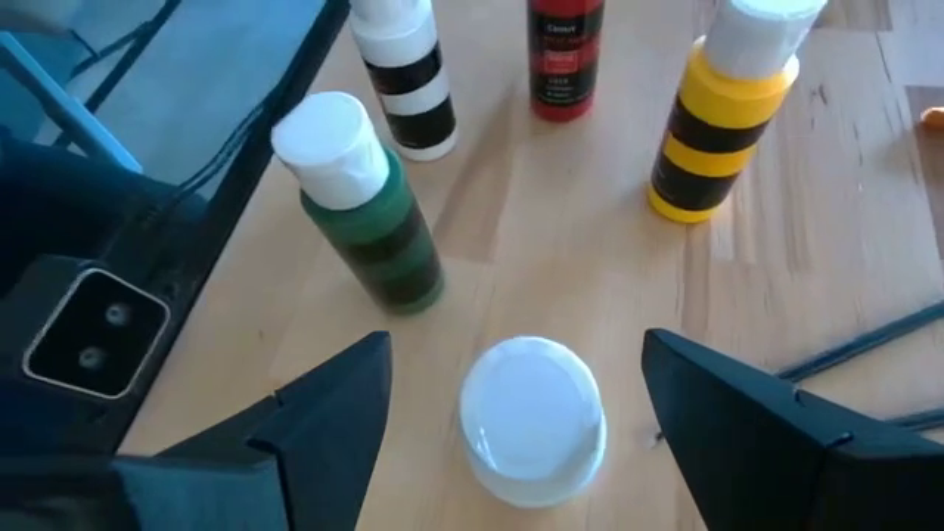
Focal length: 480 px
(1) After spinning the image a full circle, would the yellow bottle seen at [742, 68] lie right or left of centre?
Solution: right
(2) Which way would a fan aimed from the yellow bottle seen at [742, 68] at the white-capped paint bottle seen at [428, 120] push the air, right or left as seen by the camera?
Solution: left
(3) When rendering a z-buffer whose values increase with distance from the camera, which has the smaller value, the yellow bottle seen at [742, 68] or the white-capped paint bottle seen at [428, 120]?
Solution: the yellow bottle
(4) Does reaching the white-capped paint bottle seen at [428, 120] with the camera take a longer move than reaching the yellow bottle seen at [742, 68]?
Solution: yes
